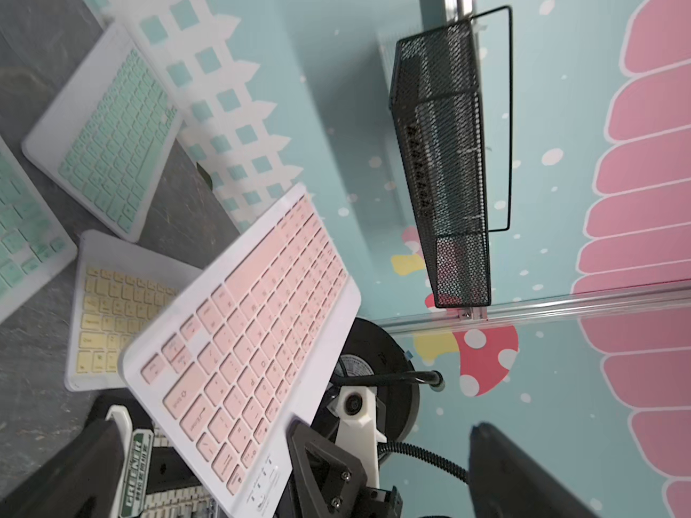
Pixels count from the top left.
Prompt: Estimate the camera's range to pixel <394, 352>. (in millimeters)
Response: Depth: 667 mm.

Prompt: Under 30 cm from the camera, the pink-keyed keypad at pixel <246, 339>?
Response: yes

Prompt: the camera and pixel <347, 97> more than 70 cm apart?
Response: no

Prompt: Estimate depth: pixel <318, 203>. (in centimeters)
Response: Somewhere near 68.5 cm.

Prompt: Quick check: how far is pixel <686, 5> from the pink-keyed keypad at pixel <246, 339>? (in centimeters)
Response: My estimate is 63.5 cm.

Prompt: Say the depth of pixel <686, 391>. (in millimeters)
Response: Maybe 775 mm.

